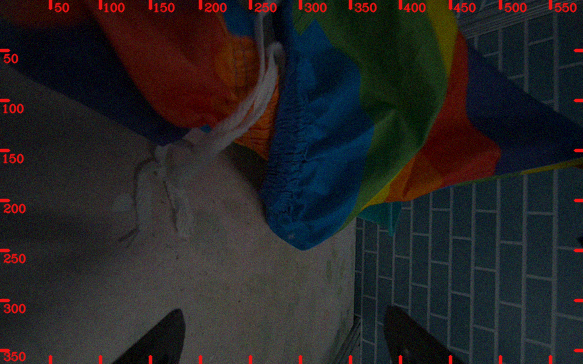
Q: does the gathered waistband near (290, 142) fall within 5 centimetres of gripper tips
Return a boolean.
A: false
